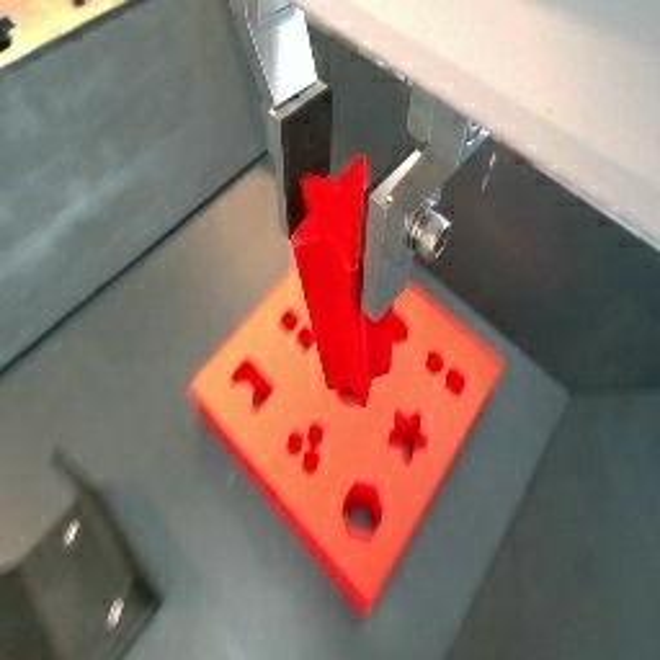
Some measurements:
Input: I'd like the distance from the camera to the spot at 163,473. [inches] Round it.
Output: 16
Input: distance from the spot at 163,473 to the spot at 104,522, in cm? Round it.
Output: 8
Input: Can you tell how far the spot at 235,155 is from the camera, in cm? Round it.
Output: 60
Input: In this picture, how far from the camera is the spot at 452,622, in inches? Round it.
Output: 14
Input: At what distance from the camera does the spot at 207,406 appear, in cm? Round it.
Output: 39
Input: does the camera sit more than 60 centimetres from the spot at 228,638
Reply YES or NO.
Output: NO
